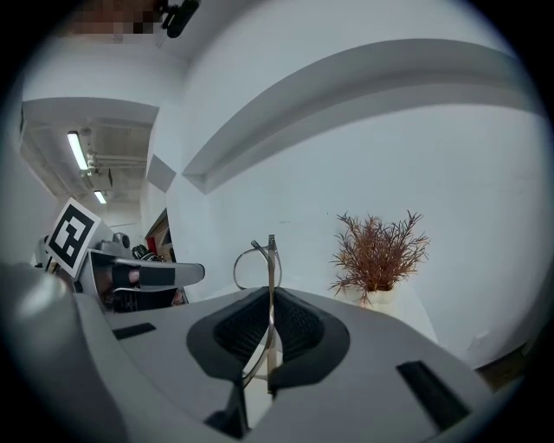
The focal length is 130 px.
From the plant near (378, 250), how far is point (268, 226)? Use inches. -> ~16.4 inches
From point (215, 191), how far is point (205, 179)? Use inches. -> ~6.6 inches
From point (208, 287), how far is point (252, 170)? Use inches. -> ~30.6 inches
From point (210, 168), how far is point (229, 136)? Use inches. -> ~13.2 inches
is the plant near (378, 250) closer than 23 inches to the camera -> Yes
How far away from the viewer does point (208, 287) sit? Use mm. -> ~760 millimetres
